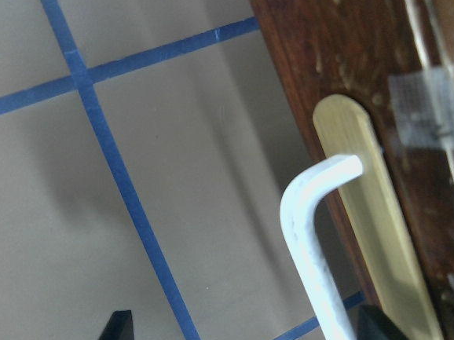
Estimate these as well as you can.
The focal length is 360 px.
**Question:** what in-plane offset gets the end effector aligned with the white handle at pixel [313, 255] in the wrist cam view
**Answer:** Right 2.7 centimeters, then up 3.1 centimeters

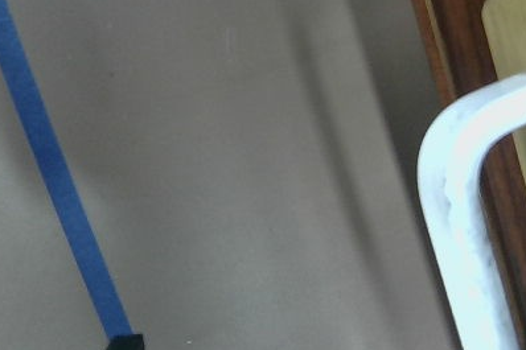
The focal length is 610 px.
**Question:** what in-plane offset gets the end effector aligned with the white handle at pixel [463, 230] in the wrist cam view
**Answer:** Right 3.0 centimeters, then up 3.5 centimeters

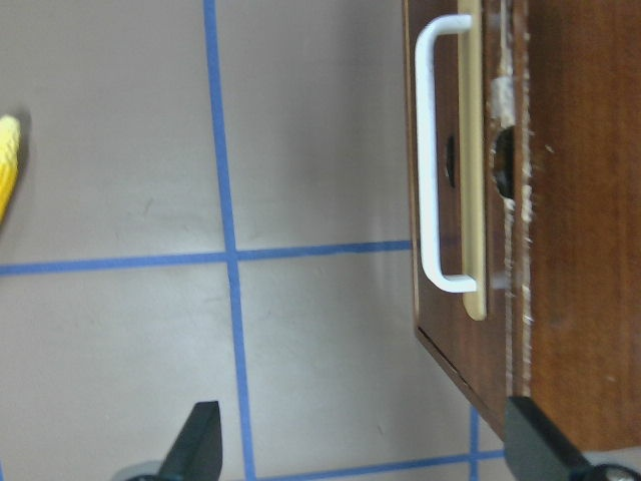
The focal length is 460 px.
**Question:** what in-plane offset gets the end effector aligned with the slim white handle at pixel [431, 160] in the wrist cam view
**Answer:** Right 5.5 centimeters, then up 9.3 centimeters

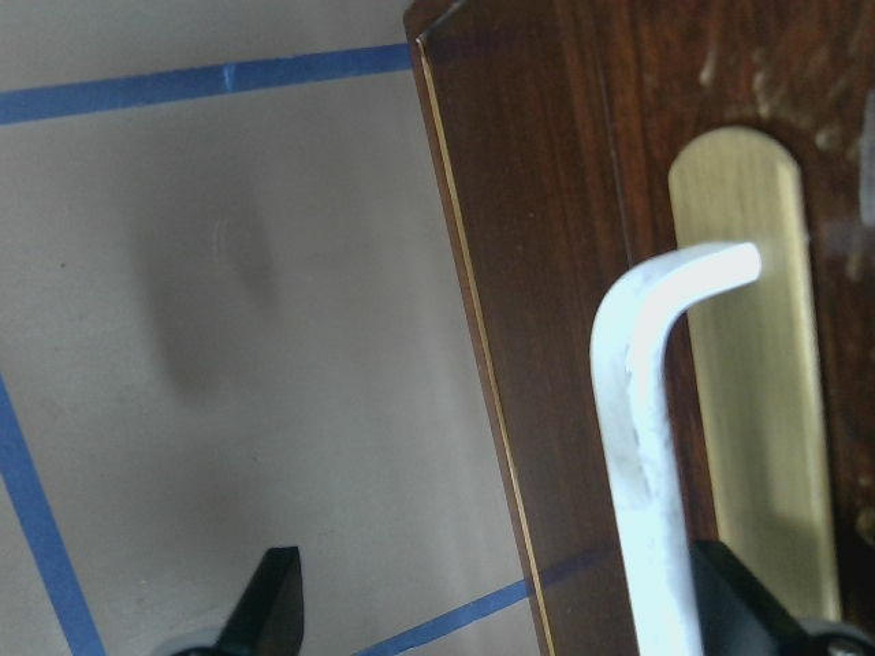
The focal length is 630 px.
**Question:** what in-plane offset gets the end effector aligned with the drawer at pixel [574, 205] in the wrist cam view
**Answer:** Right 2.4 centimeters, then up 8.9 centimeters

